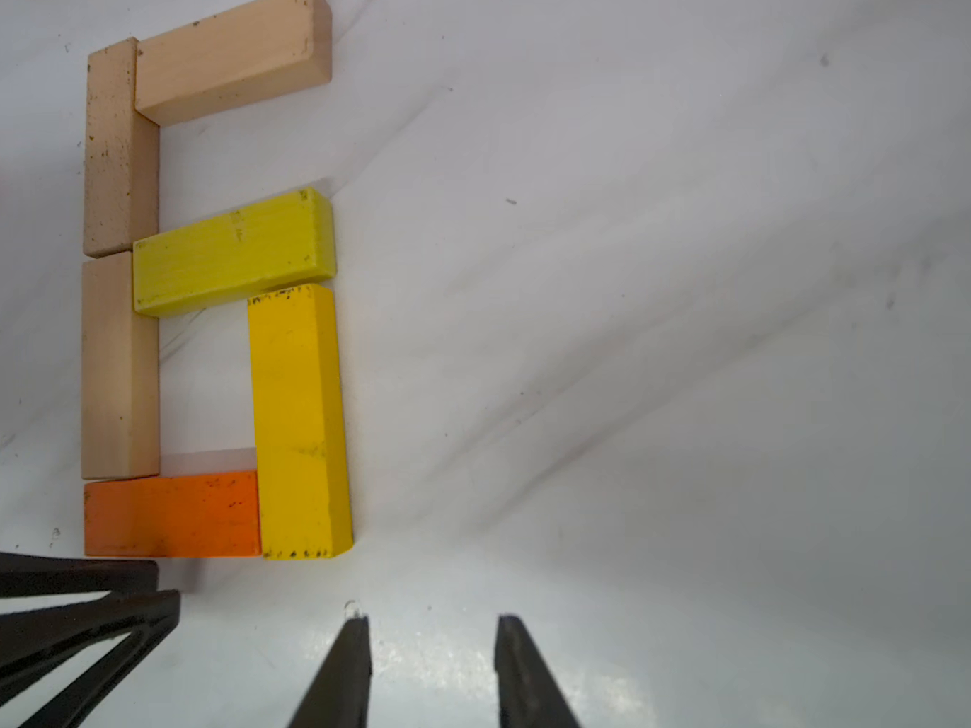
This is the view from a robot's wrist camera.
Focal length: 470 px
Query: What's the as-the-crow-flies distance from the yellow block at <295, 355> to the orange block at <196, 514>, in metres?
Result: 0.071 metres
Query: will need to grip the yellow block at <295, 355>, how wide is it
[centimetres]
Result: 3.3 centimetres
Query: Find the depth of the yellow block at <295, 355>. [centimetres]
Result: 17.2 centimetres
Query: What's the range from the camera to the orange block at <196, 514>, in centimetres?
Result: 18.3 centimetres
